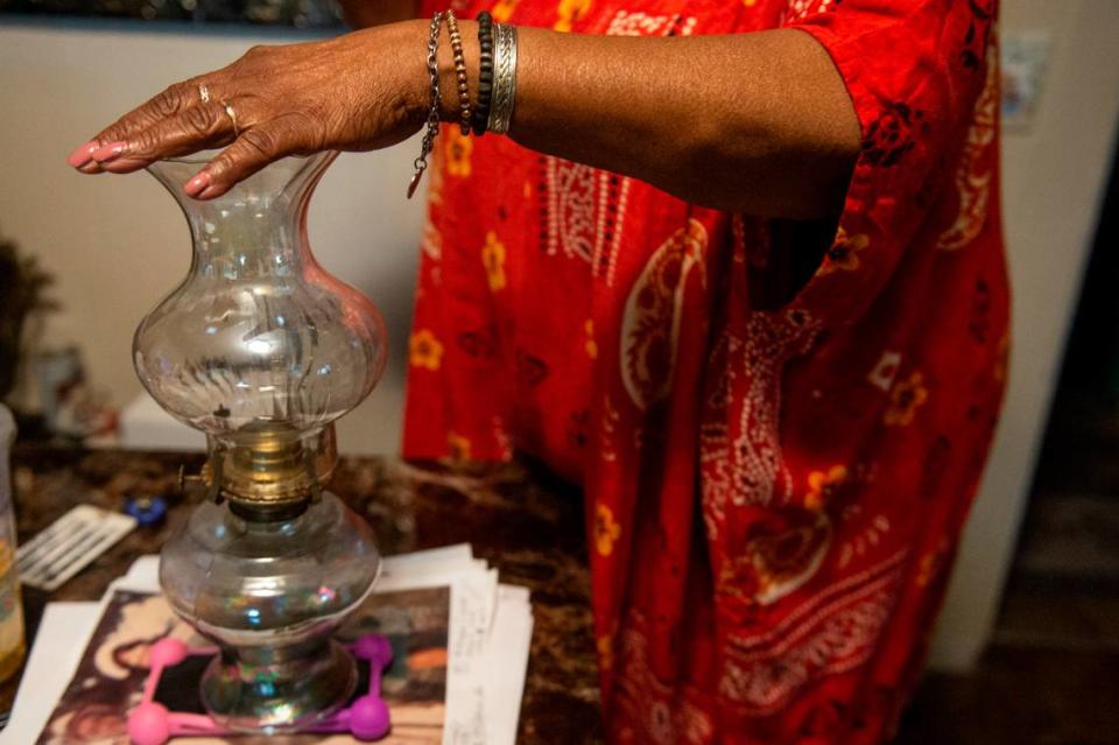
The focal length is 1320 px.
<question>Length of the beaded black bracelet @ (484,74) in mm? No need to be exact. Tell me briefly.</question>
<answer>The overall length of the beaded black bracelet @ (484,74) works out to 63 mm.</answer>
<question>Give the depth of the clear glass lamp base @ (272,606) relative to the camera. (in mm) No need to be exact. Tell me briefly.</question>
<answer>From the viewpoint of this photo, the clear glass lamp base @ (272,606) is 701 mm away.</answer>
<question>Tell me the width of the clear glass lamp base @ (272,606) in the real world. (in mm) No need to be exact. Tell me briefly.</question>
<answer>The span of the clear glass lamp base @ (272,606) from edge to edge is 118 mm.</answer>
